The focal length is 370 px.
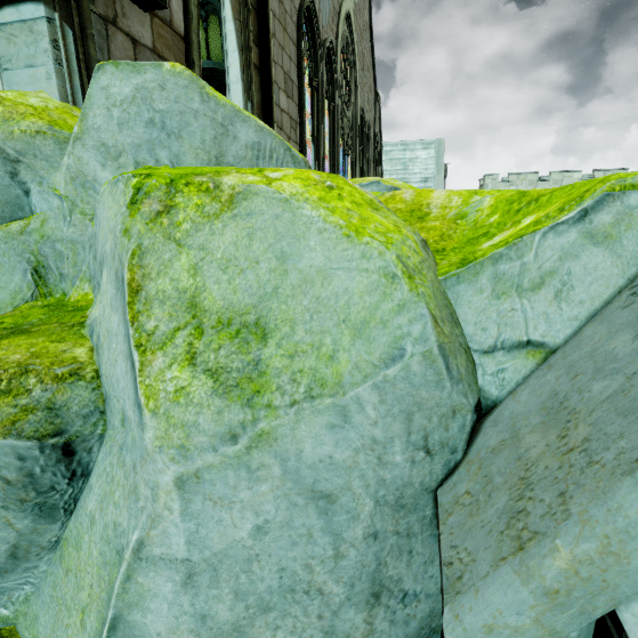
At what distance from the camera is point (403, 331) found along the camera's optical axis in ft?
4.24

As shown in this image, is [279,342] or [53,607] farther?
[53,607]

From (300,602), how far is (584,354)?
1.38m

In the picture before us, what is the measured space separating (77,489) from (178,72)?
3103 millimetres

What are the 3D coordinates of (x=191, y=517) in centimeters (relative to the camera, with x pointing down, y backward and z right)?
(66, -122, -42)

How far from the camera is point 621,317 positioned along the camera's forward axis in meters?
1.22

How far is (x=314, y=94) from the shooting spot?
11.0 m

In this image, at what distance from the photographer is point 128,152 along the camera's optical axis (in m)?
2.95

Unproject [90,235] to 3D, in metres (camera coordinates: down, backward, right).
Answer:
(-0.63, -2.85, -1.72)

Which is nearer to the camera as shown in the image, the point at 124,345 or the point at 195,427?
the point at 195,427

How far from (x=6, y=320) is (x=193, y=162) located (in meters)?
1.73

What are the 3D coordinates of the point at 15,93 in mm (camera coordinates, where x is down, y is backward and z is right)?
(-1908, -3250, -2560)

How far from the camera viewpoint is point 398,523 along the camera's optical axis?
4.73 ft

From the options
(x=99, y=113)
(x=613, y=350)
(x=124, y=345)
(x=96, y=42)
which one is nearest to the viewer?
(x=613, y=350)

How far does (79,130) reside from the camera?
292cm

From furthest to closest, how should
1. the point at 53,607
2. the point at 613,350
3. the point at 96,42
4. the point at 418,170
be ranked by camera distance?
1. the point at 418,170
2. the point at 96,42
3. the point at 53,607
4. the point at 613,350

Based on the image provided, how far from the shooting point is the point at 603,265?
1397 millimetres

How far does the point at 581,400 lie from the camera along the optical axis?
1.11 meters

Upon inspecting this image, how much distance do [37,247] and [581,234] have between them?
3.48 m

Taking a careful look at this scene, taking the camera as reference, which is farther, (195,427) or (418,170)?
(418,170)

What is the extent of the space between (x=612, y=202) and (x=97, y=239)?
9.33ft

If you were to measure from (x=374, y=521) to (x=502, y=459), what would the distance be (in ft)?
1.74

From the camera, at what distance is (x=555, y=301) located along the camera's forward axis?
1.48 meters
